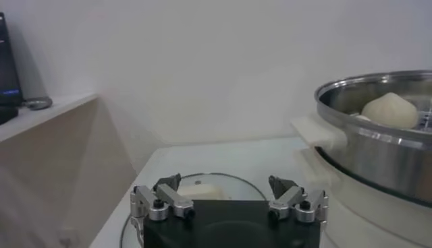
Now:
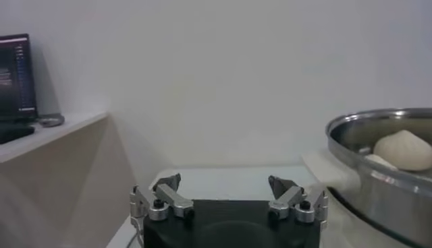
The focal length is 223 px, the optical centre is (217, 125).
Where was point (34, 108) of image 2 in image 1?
[19, 91]
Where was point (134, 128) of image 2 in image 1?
[125, 108]
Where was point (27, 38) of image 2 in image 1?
[2, 17]
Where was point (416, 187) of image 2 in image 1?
[399, 139]
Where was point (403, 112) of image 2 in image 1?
[389, 76]
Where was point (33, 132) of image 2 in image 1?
[17, 115]
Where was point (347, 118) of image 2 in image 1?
[336, 84]
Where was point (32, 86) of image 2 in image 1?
[13, 69]
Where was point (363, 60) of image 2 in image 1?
[353, 28]
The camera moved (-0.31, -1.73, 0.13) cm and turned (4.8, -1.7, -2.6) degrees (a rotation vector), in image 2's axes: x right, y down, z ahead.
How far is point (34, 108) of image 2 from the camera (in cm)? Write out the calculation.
In image 1: (19, 91)
Lens distortion: small
Without the rotation = (19, 91) rotated by (-4.8, 1.7, 2.6) degrees = (34, 102)
Disparity in y = 102 - 108 = -6 px, too small to triangulate
Depth by eye: about 67.8 cm
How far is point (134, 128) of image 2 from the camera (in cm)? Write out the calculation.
In image 1: (125, 108)
Lens distortion: small
Without the rotation = (125, 108) rotated by (-4.8, 1.7, 2.6) degrees = (133, 123)
Disparity in y = 123 - 128 = -5 px, too small to triangulate
Depth by eye: about 71.1 cm
